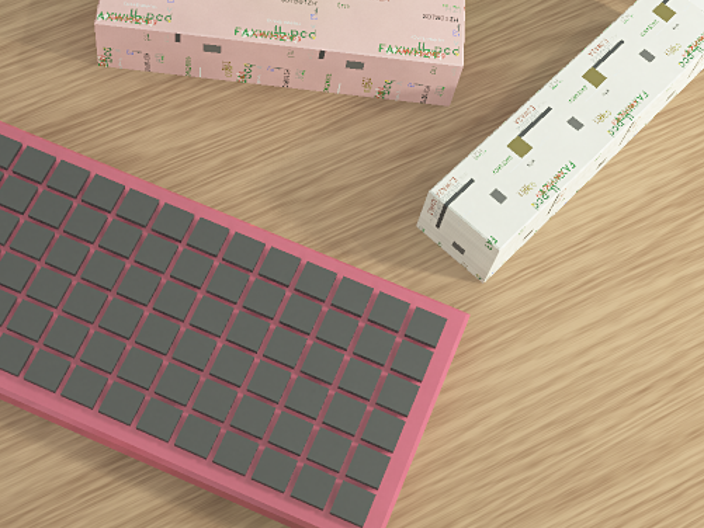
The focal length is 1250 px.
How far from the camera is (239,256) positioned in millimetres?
605

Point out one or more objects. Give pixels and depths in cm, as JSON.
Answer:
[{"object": "keyboard", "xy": [137, 319], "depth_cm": 58.3}, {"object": "box", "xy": [280, 30], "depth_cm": 64.3}]

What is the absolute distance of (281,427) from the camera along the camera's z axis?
22.38 inches

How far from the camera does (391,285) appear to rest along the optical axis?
2.006 ft

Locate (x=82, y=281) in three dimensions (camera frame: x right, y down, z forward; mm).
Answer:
(-129, 8, 592)

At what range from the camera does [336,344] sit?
23.25 inches

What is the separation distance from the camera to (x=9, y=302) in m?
0.58

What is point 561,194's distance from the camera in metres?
0.63

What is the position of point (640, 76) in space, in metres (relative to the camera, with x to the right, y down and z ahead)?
(0.147, -0.096, 0.658)

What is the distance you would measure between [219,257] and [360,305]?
0.07 meters

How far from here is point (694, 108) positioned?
69.9 centimetres

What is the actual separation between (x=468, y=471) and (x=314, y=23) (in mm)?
240

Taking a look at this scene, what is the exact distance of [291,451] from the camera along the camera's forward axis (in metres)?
0.56

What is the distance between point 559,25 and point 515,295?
17.3cm
